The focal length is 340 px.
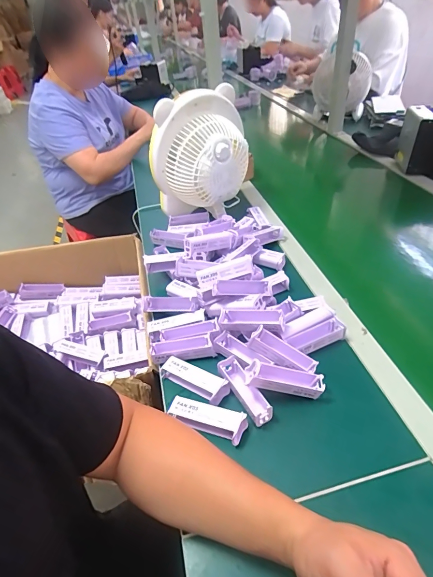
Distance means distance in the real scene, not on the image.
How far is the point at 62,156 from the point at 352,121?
1.103 metres

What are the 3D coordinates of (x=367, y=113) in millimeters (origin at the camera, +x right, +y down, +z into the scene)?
(592, -685, 1352)

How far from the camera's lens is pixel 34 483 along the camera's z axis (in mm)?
272

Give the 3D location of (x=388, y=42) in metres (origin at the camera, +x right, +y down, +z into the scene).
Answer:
(0.729, -1.040, 1.459)

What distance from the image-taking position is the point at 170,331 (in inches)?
22.51

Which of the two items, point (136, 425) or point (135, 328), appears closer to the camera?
point (136, 425)

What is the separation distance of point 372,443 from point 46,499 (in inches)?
14.27

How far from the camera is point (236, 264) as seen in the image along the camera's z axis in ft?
1.949

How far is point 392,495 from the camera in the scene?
0.377m

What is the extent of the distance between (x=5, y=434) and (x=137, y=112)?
1.570m

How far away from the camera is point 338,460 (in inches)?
16.44

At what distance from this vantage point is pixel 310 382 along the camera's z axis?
1.544 ft

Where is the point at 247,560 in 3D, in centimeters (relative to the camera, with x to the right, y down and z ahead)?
(3.2, 28.1, 35.6)

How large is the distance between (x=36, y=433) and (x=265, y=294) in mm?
395

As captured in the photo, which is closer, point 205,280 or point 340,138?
point 205,280

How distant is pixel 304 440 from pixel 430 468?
0.464ft

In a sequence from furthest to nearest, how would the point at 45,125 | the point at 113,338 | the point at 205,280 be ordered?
the point at 45,125 > the point at 113,338 > the point at 205,280

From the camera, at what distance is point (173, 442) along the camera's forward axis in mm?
381

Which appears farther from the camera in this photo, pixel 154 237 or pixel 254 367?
pixel 154 237

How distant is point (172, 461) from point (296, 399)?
0.200 meters

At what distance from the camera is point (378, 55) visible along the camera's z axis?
1491 millimetres

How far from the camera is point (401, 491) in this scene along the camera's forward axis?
14.95 inches

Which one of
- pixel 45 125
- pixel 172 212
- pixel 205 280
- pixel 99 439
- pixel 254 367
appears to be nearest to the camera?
pixel 99 439
